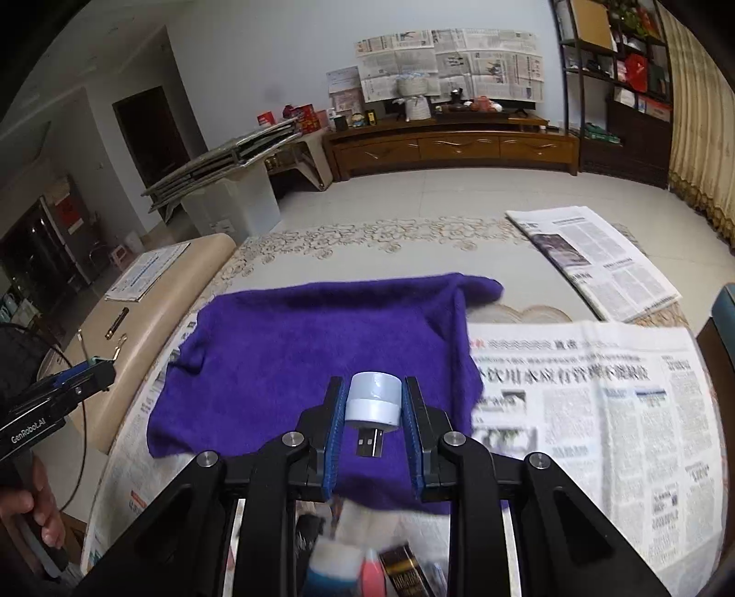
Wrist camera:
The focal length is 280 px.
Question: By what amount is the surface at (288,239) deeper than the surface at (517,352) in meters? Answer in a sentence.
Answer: How much farther the surface at (288,239) is than the surface at (517,352) from the camera: 0.266m.

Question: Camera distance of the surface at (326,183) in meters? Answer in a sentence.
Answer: The surface at (326,183) appears at a camera distance of 1.918m.

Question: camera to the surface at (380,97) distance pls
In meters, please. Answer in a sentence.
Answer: From where the picture was taken, the surface at (380,97) is about 1.548m away.

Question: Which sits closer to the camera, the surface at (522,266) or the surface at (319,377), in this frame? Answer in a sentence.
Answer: Looking at the surface at (522,266) and the surface at (319,377), the camera sits closer to the surface at (319,377).

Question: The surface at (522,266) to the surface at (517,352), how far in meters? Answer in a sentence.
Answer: A string stretched from the surface at (522,266) to the surface at (517,352) would measure 0.139m.

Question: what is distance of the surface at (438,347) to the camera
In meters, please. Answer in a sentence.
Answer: The distance between the lens and the surface at (438,347) is 0.268m.

